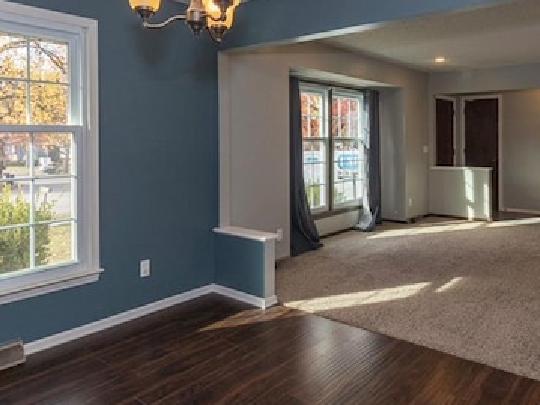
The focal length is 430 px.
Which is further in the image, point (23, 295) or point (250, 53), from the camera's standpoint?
point (250, 53)

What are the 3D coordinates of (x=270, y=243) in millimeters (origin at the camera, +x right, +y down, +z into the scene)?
(21, 327, 3715)

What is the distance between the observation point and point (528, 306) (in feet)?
11.1

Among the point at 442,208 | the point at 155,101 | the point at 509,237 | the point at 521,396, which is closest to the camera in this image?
the point at 521,396

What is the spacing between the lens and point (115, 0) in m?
3.27

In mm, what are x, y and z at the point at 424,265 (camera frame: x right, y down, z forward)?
(1693, 677, 4614)

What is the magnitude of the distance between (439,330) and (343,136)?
3873 millimetres

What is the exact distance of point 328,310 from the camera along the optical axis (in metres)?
3.56

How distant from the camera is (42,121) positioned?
3.09 meters

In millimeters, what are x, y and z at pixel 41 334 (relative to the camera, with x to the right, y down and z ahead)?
(-1476, 849, 3178)

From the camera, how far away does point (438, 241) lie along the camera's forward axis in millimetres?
5629

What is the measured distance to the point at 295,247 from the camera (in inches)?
210

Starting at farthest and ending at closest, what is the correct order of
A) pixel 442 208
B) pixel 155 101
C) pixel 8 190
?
pixel 442 208
pixel 155 101
pixel 8 190

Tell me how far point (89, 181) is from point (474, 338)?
292 centimetres

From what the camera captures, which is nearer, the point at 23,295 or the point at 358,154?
the point at 23,295

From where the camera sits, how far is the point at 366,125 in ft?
21.7

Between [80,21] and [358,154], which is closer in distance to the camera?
[80,21]

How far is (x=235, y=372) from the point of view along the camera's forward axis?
2745mm

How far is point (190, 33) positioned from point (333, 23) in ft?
4.51

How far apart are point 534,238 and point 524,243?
0.36 m

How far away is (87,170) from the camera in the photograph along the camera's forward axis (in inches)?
129

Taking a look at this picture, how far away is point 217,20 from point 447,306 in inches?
112

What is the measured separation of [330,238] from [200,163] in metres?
2.74
